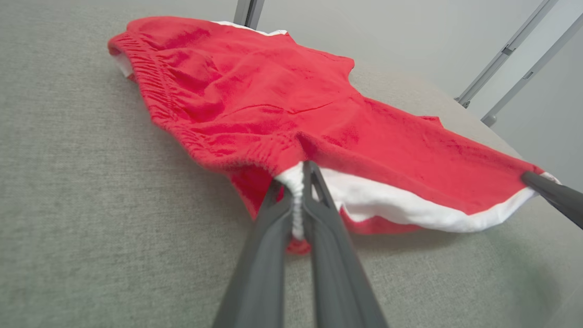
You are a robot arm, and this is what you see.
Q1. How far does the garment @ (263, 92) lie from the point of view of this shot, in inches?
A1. approximately 8.6 in

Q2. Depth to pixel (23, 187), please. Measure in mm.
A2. approximately 123 mm

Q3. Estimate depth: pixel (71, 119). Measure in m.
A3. approximately 0.155 m

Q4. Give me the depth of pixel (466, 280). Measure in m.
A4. approximately 0.196 m

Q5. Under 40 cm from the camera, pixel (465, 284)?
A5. yes

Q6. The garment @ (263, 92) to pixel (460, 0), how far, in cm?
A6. approximately 95.3 cm

